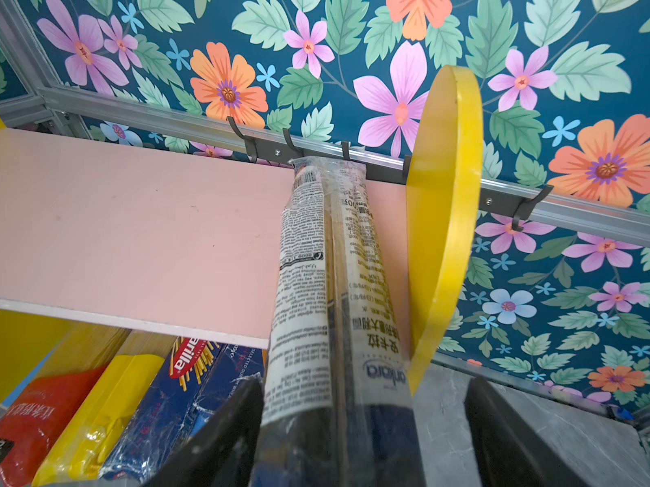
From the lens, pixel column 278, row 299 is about 17.6 centimetres away.
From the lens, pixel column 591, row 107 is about 24.8 centimetres away.
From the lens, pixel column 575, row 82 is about 24.1 centimetres away.
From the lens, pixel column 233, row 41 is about 35.9 centimetres away.
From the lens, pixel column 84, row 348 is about 43.6 centimetres away.
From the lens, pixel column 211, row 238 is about 24.7 centimetres away.
